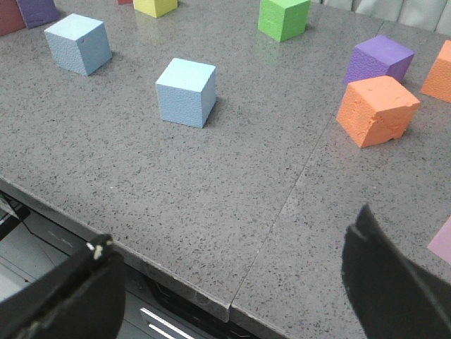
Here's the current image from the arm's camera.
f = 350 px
Prompt: Work out how far the gripper fingertips are from the pink block seen at (440, 244). (Unit: metres) Tell me briefly.
Response: Around 0.305 meters to the pink block seen at (440, 244).

